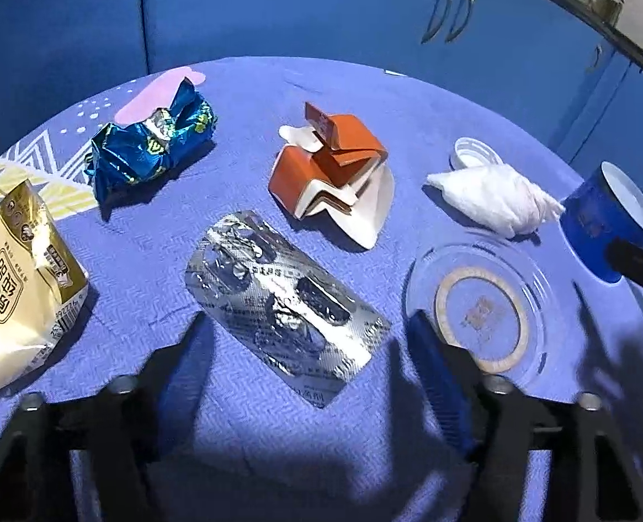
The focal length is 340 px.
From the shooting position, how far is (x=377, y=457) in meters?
0.11

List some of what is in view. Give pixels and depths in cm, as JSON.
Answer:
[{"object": "table", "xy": [255, 432], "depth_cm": 10.6}]

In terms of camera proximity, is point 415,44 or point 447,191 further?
point 415,44

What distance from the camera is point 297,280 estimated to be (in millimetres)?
117

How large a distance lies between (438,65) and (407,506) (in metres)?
0.52

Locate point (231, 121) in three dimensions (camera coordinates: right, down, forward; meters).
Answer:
(-0.056, -0.087, 0.196)

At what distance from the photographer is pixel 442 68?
17.11 inches

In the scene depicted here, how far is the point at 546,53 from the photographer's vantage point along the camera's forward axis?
20.79 inches

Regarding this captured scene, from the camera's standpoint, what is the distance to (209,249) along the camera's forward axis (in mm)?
123

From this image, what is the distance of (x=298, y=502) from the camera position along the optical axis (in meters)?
0.10

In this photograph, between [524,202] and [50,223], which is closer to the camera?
[50,223]

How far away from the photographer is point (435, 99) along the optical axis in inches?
10.51

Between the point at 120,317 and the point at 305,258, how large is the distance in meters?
0.08

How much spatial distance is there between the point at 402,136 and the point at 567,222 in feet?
0.46

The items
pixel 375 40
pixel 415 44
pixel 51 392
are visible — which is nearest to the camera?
pixel 51 392

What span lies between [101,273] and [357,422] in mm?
120

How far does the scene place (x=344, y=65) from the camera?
271 mm

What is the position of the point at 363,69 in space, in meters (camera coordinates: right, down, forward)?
(0.040, -0.173, 0.273)
